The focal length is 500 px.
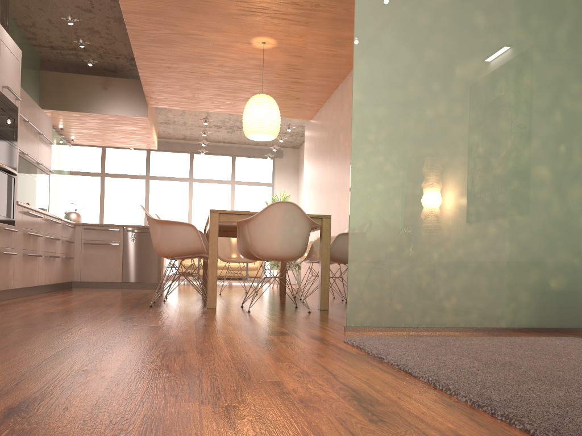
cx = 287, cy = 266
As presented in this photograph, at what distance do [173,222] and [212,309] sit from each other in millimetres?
779

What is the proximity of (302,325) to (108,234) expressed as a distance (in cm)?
472

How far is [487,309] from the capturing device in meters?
2.96

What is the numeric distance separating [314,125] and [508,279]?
5570 mm

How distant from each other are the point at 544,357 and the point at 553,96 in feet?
6.10

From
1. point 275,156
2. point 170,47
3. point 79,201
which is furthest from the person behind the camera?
point 275,156

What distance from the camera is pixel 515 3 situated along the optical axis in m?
3.00

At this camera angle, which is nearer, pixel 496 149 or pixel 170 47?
pixel 496 149

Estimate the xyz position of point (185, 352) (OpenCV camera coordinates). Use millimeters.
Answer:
(-402, 339, 1970)

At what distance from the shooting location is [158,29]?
5.20 m

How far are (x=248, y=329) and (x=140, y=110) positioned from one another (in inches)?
237

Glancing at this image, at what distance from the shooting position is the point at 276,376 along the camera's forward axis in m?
1.59

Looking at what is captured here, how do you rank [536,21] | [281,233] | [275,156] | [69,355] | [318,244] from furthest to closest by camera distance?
[275,156]
[318,244]
[281,233]
[536,21]
[69,355]

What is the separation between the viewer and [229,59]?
590 centimetres

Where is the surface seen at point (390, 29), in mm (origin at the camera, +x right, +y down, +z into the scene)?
(585, -1348, 2851)

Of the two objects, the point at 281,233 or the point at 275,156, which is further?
the point at 275,156

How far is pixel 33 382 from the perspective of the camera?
1.42m

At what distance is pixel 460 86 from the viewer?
2933 mm

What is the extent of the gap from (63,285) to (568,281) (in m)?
5.66

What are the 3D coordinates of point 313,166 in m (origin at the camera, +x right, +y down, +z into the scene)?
(0.42, -1.60, 7.98)

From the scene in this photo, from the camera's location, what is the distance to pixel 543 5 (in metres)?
3.03

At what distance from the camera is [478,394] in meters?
1.33

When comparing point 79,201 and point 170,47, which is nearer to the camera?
point 170,47
